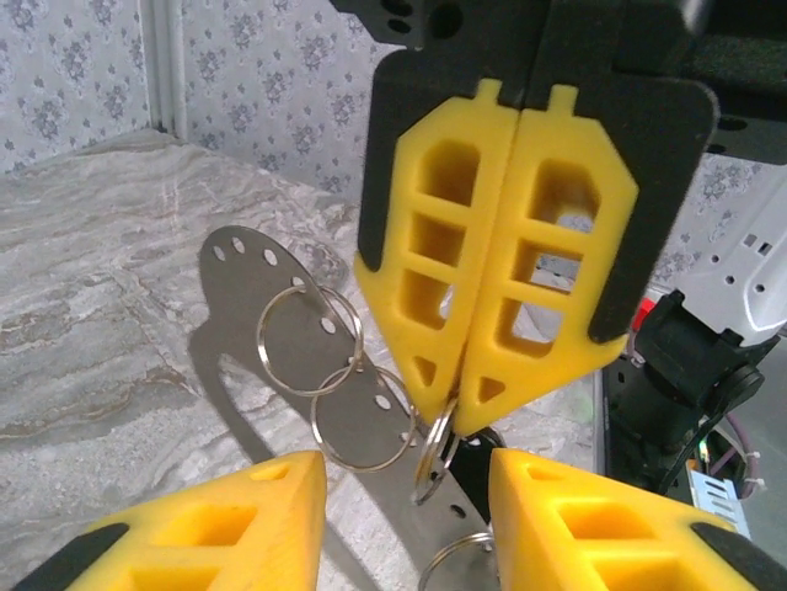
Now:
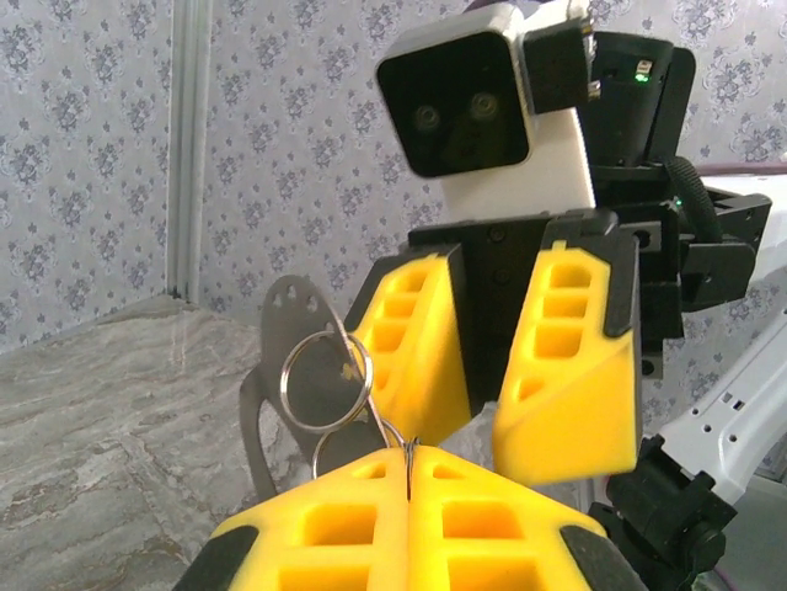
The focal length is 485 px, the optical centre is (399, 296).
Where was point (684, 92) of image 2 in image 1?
out of view
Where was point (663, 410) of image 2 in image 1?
[685, 264]
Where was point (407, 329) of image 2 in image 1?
moved
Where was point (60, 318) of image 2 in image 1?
[32, 146]
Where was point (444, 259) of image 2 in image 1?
moved
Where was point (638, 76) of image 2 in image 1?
out of view
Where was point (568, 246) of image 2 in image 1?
moved
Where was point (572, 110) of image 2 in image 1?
out of view
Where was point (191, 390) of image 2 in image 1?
[185, 227]
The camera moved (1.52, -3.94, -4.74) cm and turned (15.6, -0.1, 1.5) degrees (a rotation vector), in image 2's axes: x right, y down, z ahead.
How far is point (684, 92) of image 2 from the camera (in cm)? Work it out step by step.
Match in image 1: out of view, so can't triangulate
Depth ≈ 21.8 cm
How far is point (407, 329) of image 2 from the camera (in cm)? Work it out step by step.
Match in image 1: it moved, so can't triangulate
Depth ≈ 13.0 cm
